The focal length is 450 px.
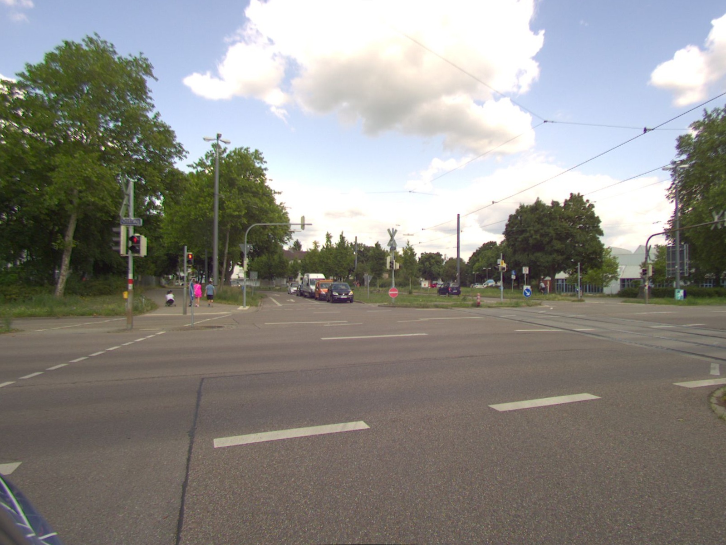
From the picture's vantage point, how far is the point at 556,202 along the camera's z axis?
56.5 metres

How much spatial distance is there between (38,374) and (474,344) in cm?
835

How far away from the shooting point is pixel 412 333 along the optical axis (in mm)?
12917

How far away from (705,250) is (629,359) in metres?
47.9

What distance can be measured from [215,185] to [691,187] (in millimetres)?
44843

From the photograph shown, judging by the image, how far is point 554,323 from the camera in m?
16.9

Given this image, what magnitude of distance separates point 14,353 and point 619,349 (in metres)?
12.5

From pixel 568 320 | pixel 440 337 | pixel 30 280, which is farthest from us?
pixel 30 280

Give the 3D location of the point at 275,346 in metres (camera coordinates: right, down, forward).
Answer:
(-1.94, 1.61, 10.14)

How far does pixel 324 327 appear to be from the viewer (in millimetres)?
14854

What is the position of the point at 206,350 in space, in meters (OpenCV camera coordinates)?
(-3.34, 1.62, 9.72)

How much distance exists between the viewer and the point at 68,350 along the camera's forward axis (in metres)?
9.83

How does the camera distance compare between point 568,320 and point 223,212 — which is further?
point 223,212

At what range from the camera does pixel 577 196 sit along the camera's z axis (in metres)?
58.8

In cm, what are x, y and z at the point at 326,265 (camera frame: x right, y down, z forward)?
(-446, -88, 5532)

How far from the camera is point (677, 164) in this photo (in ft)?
123

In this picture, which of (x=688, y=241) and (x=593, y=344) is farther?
(x=688, y=241)

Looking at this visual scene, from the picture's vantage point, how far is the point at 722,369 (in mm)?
7179

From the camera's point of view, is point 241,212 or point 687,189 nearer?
point 241,212

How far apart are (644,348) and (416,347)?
5.01 meters

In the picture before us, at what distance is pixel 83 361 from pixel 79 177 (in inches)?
663

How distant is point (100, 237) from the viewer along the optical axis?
1393 inches

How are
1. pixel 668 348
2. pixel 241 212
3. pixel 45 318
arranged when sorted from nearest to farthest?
pixel 668 348 → pixel 45 318 → pixel 241 212
